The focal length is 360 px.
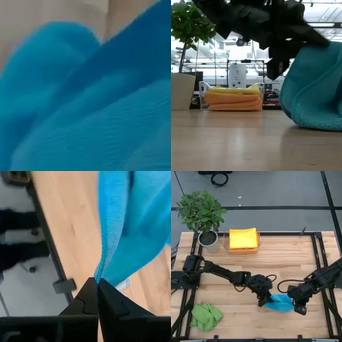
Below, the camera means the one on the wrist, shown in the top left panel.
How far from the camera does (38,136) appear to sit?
7.58 inches

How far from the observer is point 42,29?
0.237 meters

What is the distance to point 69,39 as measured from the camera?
9.43 inches

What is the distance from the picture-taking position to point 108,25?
0.269 meters

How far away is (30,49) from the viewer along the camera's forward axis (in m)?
0.223

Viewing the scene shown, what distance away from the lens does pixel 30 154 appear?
0.608 feet

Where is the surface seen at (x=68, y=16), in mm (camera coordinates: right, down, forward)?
(-9, -45, 257)

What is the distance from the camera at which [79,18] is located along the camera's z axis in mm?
260

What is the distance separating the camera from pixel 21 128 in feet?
0.649

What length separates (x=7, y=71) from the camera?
21.1cm
